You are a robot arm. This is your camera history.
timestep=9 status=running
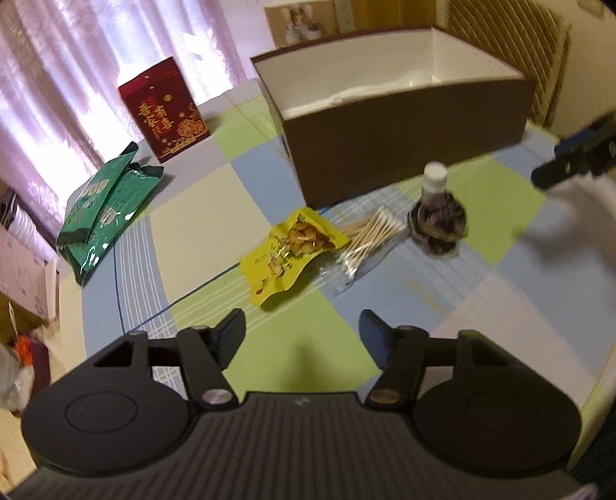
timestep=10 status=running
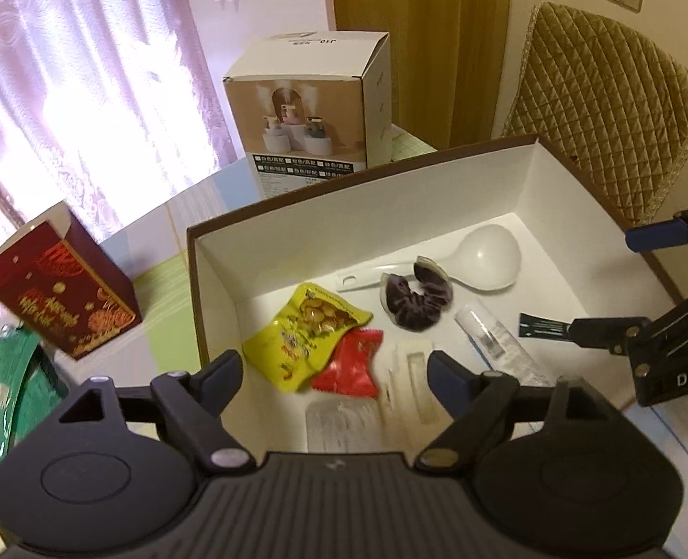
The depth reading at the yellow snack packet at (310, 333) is 12.3 inches.
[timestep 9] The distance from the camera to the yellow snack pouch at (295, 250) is 10.9 inches.
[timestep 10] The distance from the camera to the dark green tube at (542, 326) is 12.0 inches.
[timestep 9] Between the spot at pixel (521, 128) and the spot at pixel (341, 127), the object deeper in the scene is the spot at pixel (521, 128).
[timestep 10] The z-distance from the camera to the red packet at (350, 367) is 11.1 inches.
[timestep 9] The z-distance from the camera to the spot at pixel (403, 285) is 10.0 inches.
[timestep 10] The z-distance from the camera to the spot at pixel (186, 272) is 15.2 inches.
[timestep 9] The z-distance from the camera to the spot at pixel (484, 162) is 12.5 inches.
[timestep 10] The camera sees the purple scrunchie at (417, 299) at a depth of 12.2 inches.
